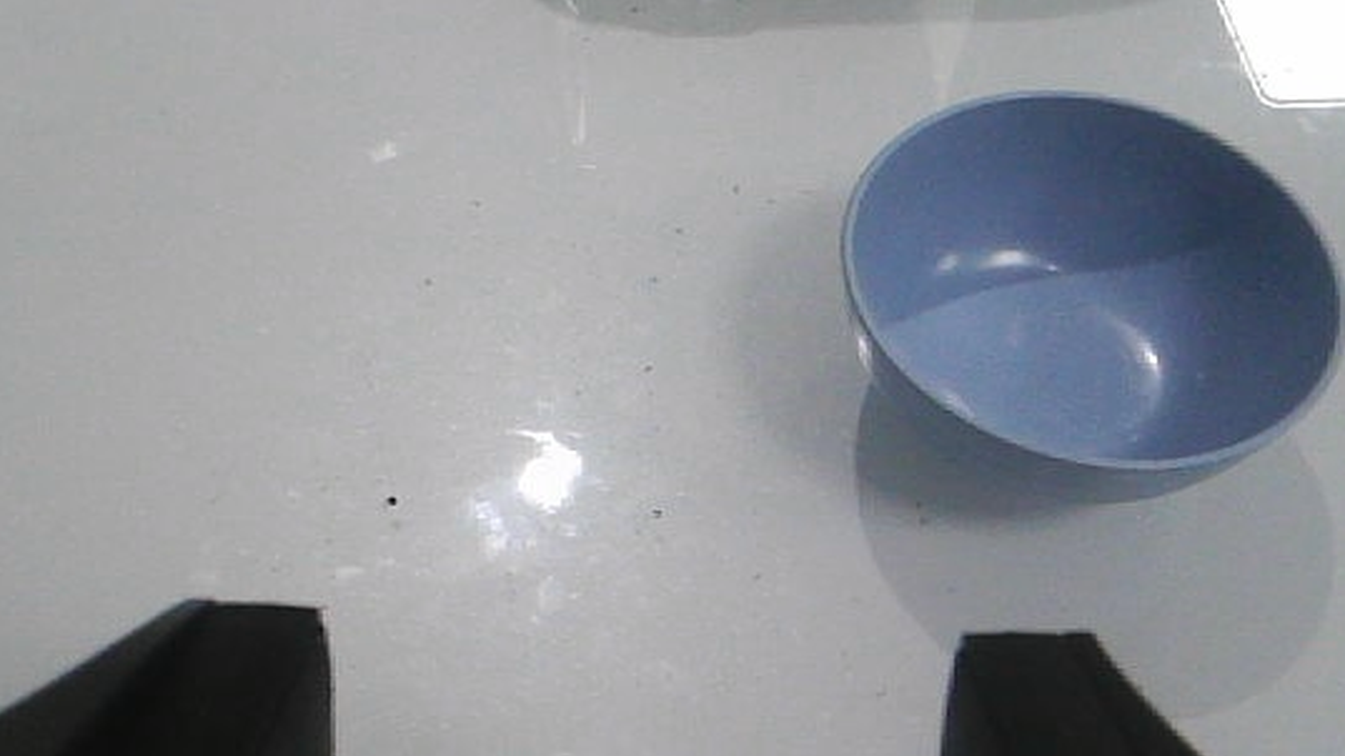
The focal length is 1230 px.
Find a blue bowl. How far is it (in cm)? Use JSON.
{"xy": [1098, 301], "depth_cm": 39.4}
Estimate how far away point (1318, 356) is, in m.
0.322
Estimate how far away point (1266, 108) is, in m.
0.447
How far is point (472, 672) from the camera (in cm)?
33.2
